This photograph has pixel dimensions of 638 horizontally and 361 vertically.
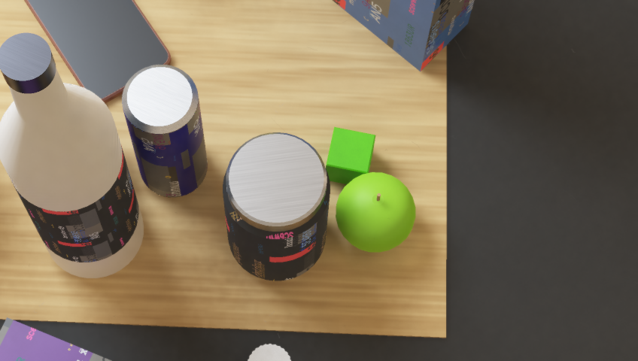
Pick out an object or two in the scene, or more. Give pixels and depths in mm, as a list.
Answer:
- bottle [67, 164]: 830 mm
- block [349, 155]: 1024 mm

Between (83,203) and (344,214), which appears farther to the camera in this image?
(344,214)

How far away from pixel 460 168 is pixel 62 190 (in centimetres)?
34.9

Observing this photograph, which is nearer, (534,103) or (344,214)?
(344,214)

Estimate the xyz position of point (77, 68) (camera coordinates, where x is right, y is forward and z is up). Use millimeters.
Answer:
(-193, 1071, 89)

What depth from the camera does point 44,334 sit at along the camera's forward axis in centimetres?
98.7

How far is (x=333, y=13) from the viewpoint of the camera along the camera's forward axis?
3.623 feet

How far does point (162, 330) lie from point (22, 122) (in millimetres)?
255

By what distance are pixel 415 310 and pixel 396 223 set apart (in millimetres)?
74

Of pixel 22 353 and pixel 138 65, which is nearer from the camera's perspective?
pixel 22 353

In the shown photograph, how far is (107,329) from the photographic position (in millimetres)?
1006

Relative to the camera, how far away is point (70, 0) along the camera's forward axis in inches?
43.04

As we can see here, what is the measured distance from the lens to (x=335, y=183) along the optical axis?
1051mm

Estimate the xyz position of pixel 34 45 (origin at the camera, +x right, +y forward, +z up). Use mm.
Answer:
(-160, 753, 76)

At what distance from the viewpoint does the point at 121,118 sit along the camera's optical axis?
1.066 metres

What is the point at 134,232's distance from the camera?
0.992m

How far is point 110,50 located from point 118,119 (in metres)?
0.058

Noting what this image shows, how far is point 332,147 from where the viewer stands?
40.39 inches
